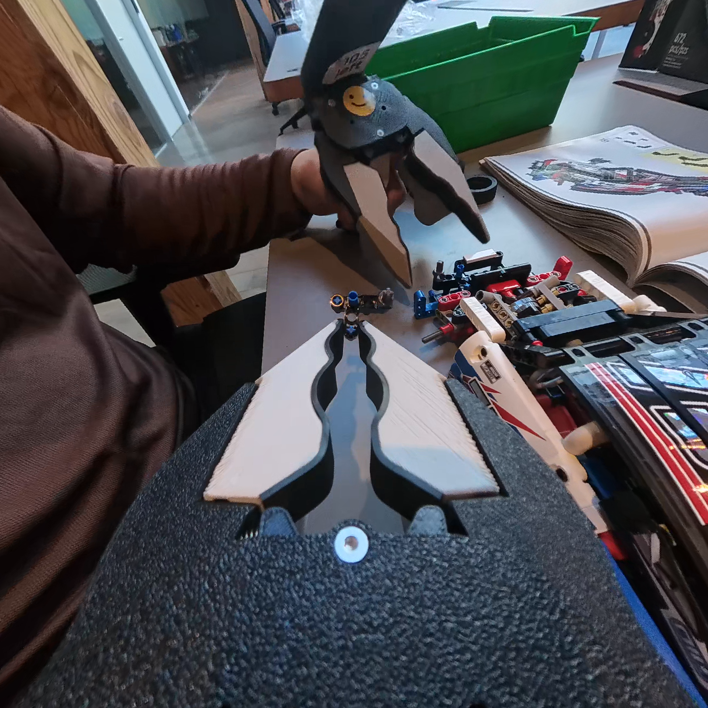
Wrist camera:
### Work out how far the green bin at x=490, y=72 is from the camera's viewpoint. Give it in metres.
0.35 metres

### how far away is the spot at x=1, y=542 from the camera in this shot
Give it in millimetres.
156 millimetres

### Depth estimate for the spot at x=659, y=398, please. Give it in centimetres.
10 centimetres

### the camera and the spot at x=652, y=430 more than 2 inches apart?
Yes

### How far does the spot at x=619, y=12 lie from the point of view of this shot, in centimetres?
55 centimetres

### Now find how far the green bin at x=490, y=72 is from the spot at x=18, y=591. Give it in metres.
0.61 metres

